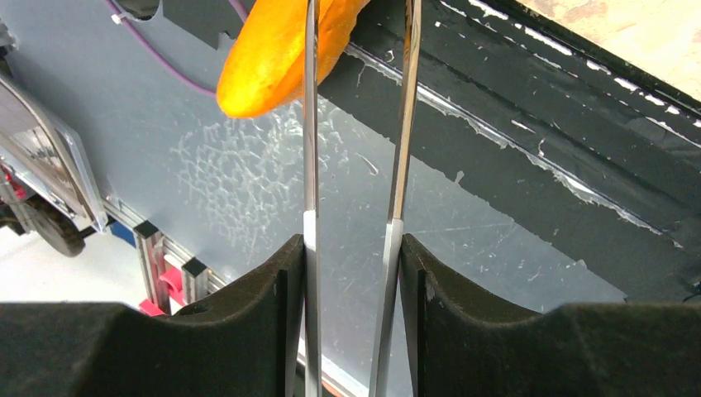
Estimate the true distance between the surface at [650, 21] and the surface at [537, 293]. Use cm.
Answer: 19.8 centimetres
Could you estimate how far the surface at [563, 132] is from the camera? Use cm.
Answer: 21.8 centimetres
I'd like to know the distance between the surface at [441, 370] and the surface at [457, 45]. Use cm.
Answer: 20.3 centimetres
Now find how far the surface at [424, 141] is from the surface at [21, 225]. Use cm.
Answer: 162.9 centimetres
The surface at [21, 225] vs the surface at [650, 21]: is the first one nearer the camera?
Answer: Nope
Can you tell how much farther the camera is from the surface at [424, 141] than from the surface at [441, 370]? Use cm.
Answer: 18.9 centimetres
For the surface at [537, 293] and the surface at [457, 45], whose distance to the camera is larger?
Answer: The surface at [537, 293]
